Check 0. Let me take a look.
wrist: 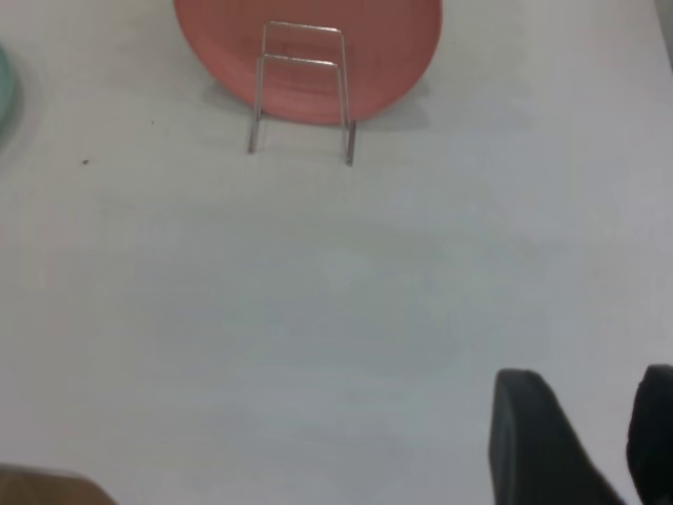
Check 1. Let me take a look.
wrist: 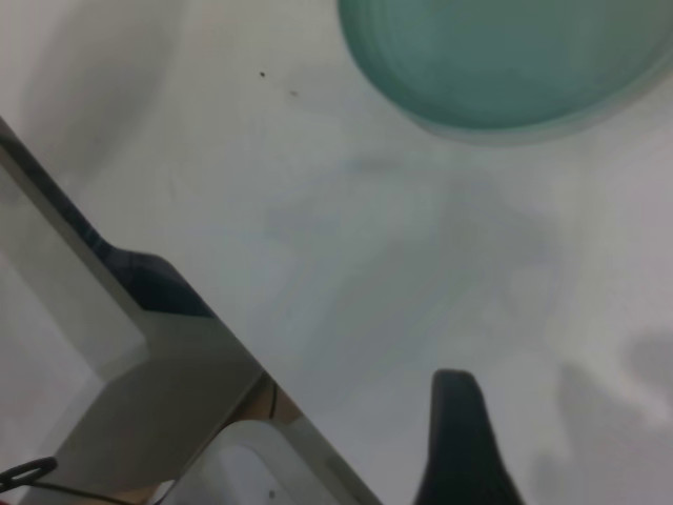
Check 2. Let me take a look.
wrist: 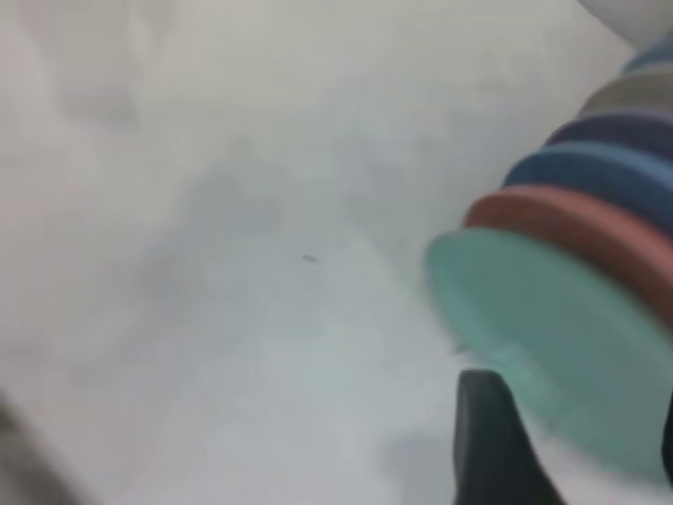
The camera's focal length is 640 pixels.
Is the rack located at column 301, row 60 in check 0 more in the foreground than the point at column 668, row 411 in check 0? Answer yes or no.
no
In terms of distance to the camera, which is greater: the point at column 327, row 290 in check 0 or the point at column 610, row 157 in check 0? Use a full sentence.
Of the point at column 327, row 290 in check 0 and the point at column 610, row 157 in check 0, the one farther from the camera is the point at column 610, row 157 in check 0.
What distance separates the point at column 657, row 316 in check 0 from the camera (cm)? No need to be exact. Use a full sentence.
The point at column 657, row 316 in check 0 has a depth from the camera of 48 centimeters.
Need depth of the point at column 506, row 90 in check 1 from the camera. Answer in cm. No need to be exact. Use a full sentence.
Looking through the camera, the point at column 506, row 90 in check 1 is about 34 centimeters away.
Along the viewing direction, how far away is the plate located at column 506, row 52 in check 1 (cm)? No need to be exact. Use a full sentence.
The image puts the plate located at column 506, row 52 in check 1 at a depth of 34 centimeters.
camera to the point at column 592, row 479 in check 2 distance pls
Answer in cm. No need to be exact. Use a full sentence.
The distance between the camera and the point at column 592, row 479 in check 2 comes out to 45 centimeters.
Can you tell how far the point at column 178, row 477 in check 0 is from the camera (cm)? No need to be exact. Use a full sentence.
The image puts the point at column 178, row 477 in check 0 at a depth of 41 centimeters.
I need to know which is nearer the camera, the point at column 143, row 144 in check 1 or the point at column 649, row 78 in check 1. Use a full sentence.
Between the point at column 143, row 144 in check 1 and the point at column 649, row 78 in check 1, the one closer to the camera is the point at column 649, row 78 in check 1.
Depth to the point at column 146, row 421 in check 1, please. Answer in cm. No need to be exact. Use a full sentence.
The scene depth at the point at column 146, row 421 in check 1 is 104 centimeters.
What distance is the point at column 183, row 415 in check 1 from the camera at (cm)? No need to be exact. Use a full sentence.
Along the camera's viewing axis, the point at column 183, row 415 in check 1 is 111 centimeters out.
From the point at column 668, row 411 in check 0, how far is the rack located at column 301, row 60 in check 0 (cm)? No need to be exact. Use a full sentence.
The Euclidean distance from the point at column 668, row 411 in check 0 to the rack located at column 301, row 60 in check 0 measures 47 centimeters.
